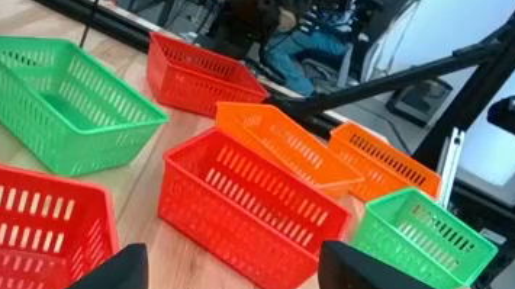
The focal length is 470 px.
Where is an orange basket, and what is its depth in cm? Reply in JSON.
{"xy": [261, 116], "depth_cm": 57.6}
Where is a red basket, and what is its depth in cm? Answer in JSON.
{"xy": [196, 77], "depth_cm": 58.5}
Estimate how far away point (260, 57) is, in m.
0.744
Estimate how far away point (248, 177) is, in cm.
45.0
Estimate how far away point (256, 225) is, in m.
0.356
